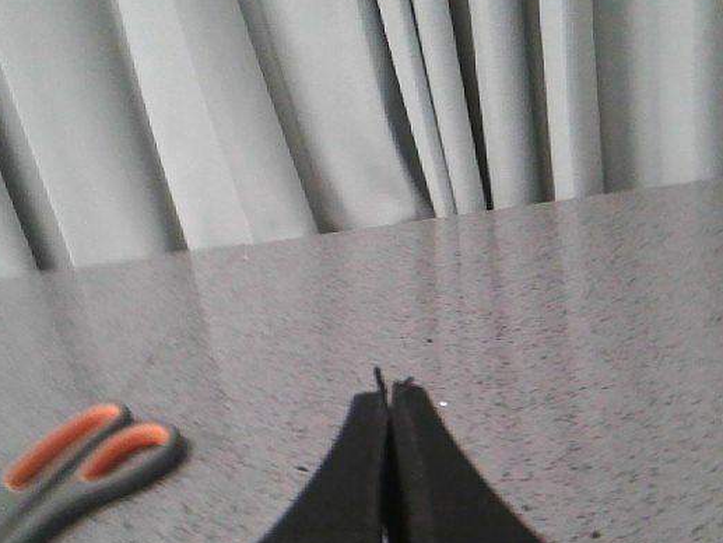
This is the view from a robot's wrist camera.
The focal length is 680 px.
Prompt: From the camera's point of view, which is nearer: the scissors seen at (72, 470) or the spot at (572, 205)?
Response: The scissors seen at (72, 470).

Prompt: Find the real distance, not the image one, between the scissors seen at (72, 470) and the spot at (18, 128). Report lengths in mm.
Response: 471mm.

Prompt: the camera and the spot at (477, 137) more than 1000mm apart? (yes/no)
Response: No.

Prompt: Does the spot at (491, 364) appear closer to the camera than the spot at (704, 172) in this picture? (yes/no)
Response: Yes.

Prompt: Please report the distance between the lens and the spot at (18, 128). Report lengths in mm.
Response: 684mm.

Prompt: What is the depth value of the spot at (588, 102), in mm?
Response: 601mm.

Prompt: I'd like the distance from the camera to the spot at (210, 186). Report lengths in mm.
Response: 661mm.

